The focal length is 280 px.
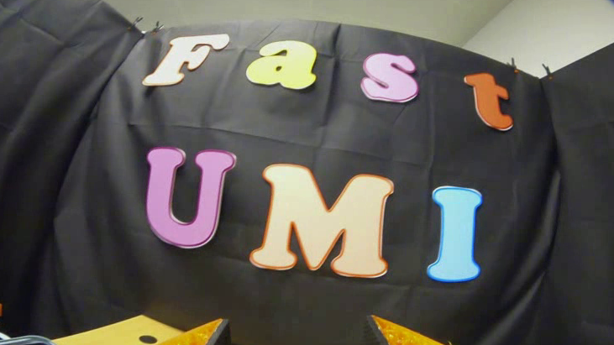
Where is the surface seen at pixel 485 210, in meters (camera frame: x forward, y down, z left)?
(0.693, 0.115, -0.556)

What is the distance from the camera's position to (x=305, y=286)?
0.645 metres

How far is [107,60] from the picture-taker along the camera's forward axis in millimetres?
796

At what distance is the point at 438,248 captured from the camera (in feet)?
2.207

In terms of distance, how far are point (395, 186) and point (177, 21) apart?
2821mm

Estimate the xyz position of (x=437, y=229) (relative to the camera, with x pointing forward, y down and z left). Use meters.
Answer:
(0.692, 0.177, -0.377)

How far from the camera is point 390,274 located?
0.656 m

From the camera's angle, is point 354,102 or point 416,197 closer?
point 416,197

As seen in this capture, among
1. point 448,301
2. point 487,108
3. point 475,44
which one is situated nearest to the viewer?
point 448,301

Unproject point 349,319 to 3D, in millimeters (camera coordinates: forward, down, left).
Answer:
(613, 442, -119)

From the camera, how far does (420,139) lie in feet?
2.576

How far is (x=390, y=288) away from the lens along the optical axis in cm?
64.3

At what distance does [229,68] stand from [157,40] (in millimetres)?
502

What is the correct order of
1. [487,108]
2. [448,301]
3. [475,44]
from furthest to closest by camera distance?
1. [475,44]
2. [487,108]
3. [448,301]

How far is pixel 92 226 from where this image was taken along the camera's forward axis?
0.685 meters

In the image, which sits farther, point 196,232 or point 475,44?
point 475,44

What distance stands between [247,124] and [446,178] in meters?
0.627

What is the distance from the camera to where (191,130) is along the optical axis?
0.772 meters

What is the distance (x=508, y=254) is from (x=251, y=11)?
2713 mm

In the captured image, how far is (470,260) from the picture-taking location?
64.8 cm

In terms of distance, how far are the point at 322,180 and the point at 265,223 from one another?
0.202 m

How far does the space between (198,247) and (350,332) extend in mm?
499

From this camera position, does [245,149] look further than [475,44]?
No
